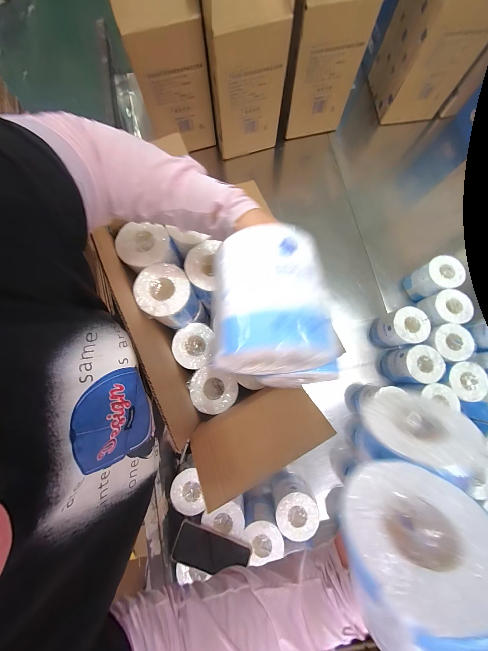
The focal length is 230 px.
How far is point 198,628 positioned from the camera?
241 mm

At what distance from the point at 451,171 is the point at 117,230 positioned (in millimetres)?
1259

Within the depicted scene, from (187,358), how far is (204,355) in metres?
0.04

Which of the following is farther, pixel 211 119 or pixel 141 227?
pixel 211 119

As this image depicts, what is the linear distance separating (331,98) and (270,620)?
120.6cm

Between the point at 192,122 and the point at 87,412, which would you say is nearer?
the point at 87,412

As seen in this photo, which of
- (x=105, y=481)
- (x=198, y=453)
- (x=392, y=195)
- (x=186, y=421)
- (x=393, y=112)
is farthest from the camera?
(x=392, y=195)

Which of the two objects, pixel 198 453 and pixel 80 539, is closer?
pixel 80 539

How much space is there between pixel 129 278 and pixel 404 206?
118.0 centimetres

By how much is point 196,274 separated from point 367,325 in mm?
580

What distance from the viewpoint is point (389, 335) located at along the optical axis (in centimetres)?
63.4

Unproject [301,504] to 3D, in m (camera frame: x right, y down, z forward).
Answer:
(0.133, 0.415, 0.529)

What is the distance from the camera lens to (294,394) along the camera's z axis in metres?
0.35

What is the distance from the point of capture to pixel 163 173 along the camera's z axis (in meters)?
0.26

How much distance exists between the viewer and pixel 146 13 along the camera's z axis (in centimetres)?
51.7

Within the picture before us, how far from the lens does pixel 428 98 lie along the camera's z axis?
0.80 meters

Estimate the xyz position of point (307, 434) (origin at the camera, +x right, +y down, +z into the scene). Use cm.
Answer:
(8.6, 14.7, 30.9)

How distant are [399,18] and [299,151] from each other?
1.460 ft

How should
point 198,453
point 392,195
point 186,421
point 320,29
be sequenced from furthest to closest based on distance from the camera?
1. point 392,195
2. point 320,29
3. point 186,421
4. point 198,453

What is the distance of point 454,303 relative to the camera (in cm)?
62.4

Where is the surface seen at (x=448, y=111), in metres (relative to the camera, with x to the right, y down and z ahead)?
(0.781, -0.818, 0.873)

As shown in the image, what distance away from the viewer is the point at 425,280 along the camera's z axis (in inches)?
26.06

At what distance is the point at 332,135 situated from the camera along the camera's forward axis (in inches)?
34.41
